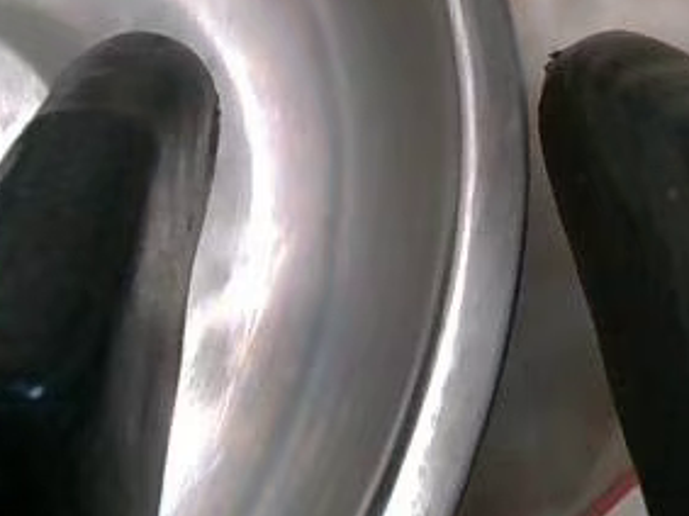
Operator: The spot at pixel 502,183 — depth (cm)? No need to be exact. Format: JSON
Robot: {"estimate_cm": 9}
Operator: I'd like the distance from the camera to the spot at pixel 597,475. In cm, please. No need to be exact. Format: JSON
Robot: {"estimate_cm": 11}
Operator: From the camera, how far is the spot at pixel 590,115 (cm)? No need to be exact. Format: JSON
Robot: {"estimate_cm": 9}
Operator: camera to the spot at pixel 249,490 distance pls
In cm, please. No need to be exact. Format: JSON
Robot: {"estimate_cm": 11}
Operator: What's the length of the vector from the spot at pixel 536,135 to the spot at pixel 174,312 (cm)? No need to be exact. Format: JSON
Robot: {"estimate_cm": 5}
